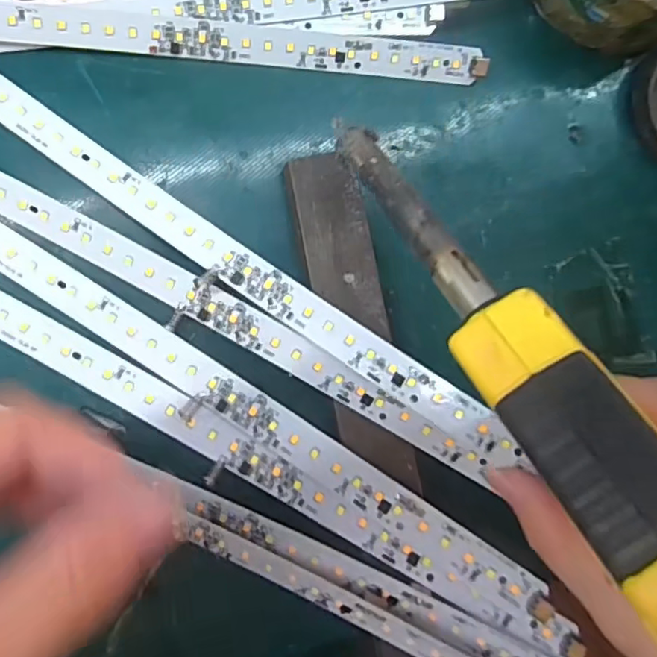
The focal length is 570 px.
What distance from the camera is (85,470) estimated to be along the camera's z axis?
0.471ft

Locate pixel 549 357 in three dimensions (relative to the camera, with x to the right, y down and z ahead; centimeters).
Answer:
(5.4, 0.6, 15.1)

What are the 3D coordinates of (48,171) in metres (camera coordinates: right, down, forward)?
(-0.118, -0.066, 0.224)

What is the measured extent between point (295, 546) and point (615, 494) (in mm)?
139

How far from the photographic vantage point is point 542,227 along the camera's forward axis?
0.28 meters

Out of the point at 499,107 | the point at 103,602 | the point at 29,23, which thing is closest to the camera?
the point at 103,602

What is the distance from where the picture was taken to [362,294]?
9.76 inches

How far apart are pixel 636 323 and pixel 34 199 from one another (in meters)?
0.28

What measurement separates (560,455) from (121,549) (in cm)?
10.5

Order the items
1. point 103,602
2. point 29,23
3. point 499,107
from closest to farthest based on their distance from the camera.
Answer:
point 103,602, point 29,23, point 499,107

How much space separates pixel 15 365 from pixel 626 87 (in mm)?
312

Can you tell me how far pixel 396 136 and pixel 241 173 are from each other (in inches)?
2.98

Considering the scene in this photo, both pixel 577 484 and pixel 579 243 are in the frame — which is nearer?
pixel 577 484

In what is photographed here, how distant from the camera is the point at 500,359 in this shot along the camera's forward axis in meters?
0.16

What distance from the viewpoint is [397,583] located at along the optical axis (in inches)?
9.75

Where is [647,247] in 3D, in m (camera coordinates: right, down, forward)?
(0.155, -0.042, 0.293)

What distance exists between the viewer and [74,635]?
12.9 centimetres

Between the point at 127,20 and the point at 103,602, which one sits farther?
the point at 127,20

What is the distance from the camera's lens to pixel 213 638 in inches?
10.01

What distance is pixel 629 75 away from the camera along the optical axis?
0.28 metres

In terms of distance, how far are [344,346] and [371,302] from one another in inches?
1.01

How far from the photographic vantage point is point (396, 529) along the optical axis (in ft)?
0.81

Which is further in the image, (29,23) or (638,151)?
(638,151)
